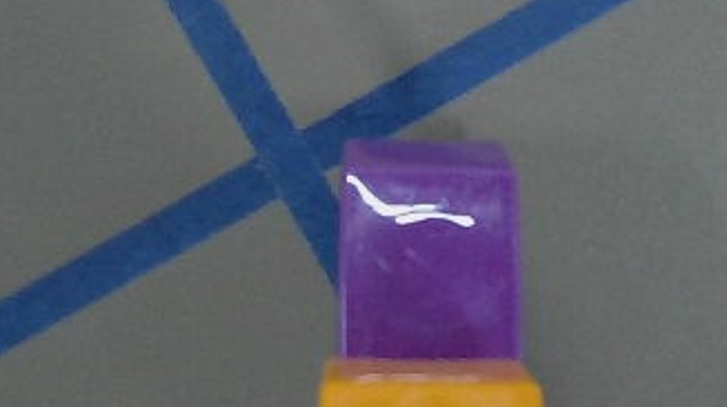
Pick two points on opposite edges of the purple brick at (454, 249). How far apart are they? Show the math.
Physical size ~ 3.1 cm
Opposite edges: (341, 249), (519, 249)
Size in the image = 519 - 341 = 178 px
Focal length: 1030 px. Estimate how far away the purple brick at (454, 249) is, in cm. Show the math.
Depth = focal length * physical size / size in the image = 1030 * 3.1 / 178 = 17.9 cm
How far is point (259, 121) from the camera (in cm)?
21.1
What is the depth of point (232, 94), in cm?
21.1
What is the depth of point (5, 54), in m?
0.21
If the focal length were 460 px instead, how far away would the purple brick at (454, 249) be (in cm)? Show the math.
Depth = focal length * physical size / size in the image = 460 * 3.1 / 178 = 8.0 cm
